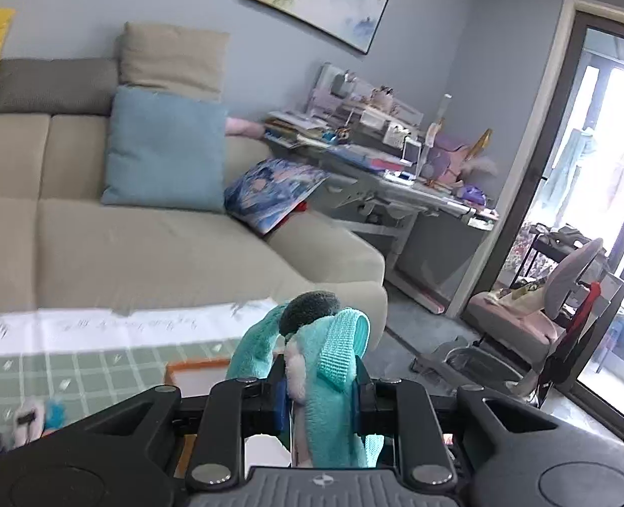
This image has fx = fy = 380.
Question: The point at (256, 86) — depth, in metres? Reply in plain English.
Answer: Depth: 1.58 metres.

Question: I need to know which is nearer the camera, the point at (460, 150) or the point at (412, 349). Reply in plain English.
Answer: The point at (412, 349) is closer to the camera.

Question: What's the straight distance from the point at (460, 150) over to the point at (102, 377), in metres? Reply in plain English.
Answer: It comes to 2.17 metres.

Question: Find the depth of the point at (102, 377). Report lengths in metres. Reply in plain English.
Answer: Looks like 0.47 metres.

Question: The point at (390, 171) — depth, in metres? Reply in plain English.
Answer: It's roughly 1.34 metres from the lens.

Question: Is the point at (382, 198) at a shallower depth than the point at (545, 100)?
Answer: yes

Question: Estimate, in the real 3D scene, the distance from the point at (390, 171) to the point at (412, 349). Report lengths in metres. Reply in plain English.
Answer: approx 0.86 metres

